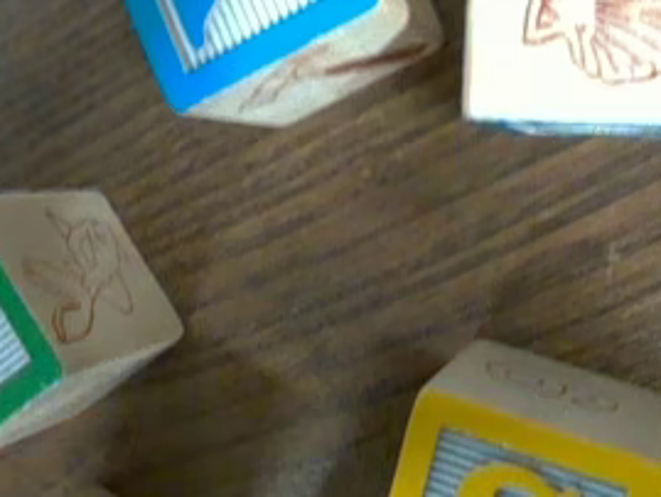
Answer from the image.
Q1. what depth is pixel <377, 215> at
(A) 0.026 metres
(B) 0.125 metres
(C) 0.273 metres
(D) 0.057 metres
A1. (B) 0.125 metres

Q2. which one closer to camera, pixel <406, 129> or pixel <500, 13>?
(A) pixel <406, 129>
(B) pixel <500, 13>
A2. (B) pixel <500, 13>

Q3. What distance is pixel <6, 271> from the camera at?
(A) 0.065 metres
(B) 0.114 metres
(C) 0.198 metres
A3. (B) 0.114 metres

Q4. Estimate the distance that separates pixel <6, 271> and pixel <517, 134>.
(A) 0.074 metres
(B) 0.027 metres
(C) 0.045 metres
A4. (A) 0.074 metres

